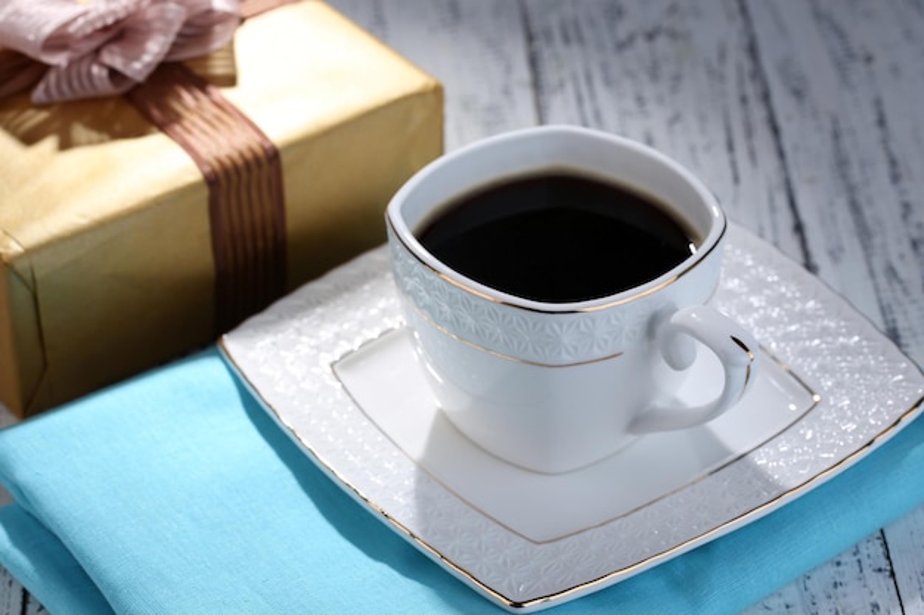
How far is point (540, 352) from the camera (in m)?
0.58
